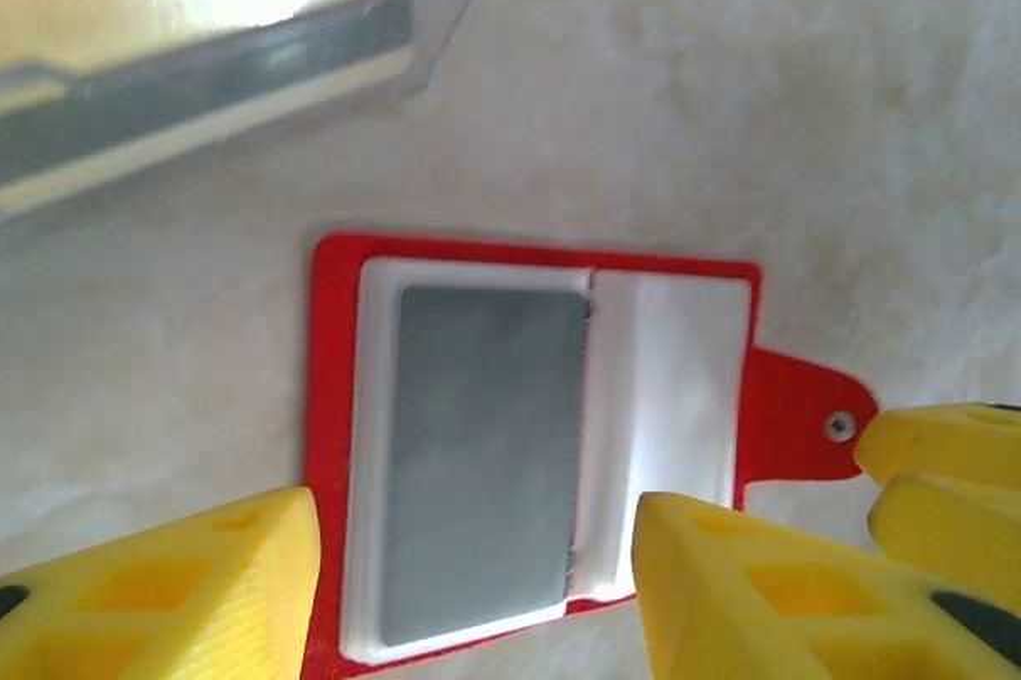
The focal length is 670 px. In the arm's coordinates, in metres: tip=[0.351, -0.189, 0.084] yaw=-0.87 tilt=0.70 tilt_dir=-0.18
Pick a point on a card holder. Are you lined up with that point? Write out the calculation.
Card holder: pixel (668, 393)
Going straight down, the gripper lands at: (315, 426)
Offset right in the picture: about 0.107 m
Offset up in the picture: about -0.002 m
Picture right, in the arm's axes = (cos(yaw), sin(yaw)) = (cos(-0.87), sin(-0.87)) = (0.645, -0.764)
Picture up, in the arm's axes = (-sin(yaw), cos(yaw)) = (0.764, 0.645)
Move = offset right * picture right + offset up * picture up = 0.107 * (0.645, -0.764) + (-0.002) * (0.764, 0.645) = (0.067, -0.083) m
New position = tip + move = (0.351, -0.189) + (0.067, -0.083) = (0.418, -0.272) m
Length of the move = sqrt(0.067^2 + (-0.083)^2) = 0.107 m
Lined up (within 0.02 m)? 0.107 >= 0.02, so no
